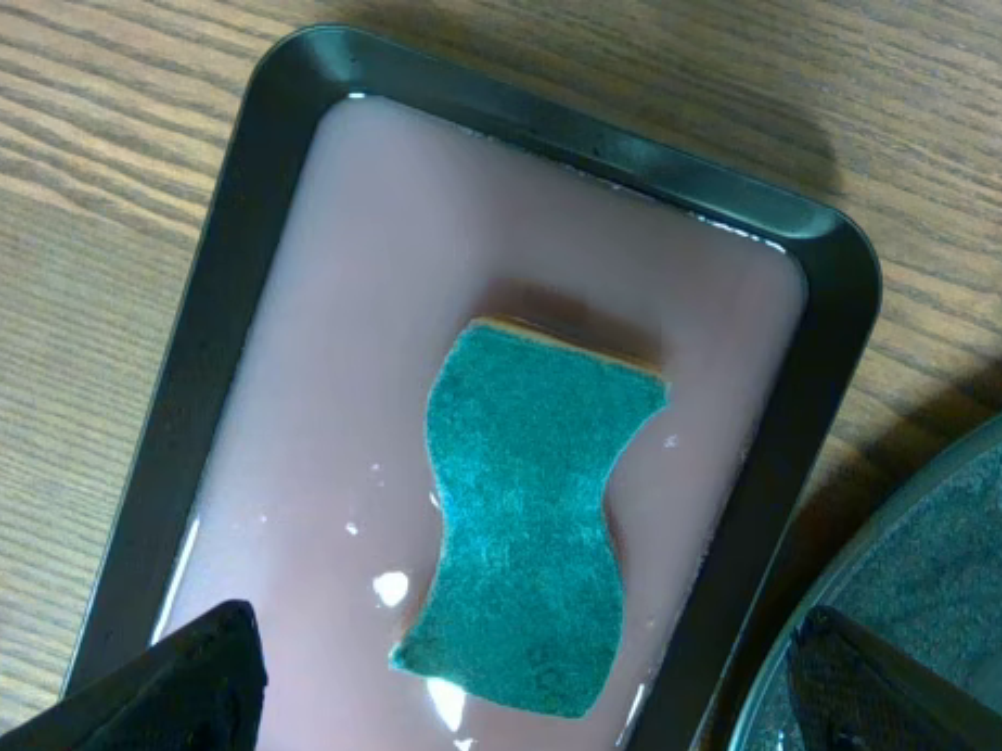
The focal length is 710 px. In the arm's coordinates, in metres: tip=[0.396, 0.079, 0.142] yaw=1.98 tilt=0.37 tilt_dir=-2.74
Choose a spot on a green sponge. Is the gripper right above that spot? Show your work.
Green sponge: at (538, 404)
Going straight down, the gripper lands at: (523, 470)
Error right in the picture ≈ 0.004 m
Error up in the picture ≈ 0.020 m
Picture right, in the arm's axes = (cos(yaw), sin(yaw)) = (cos(1.98), sin(1.98)) = (-0.398, 0.917)
Picture up, in the arm's axes = (-sin(yaw), cos(yaw)) = (-0.917, -0.398)
Move = error right × picture right + error up × picture up = 0.004 × (-0.398, 0.917) + 0.020 × (-0.917, -0.398) = (-0.020, -0.004) m
Goal = tip + move = (0.396, 0.079) + (-0.020, -0.004) = (0.376, 0.075) m
Length of the move = √((-0.020)² + (-0.004)²) = 0.02040 m
Lined up (within 0.02 m)? 0.02040 ≥ 0.02, so no
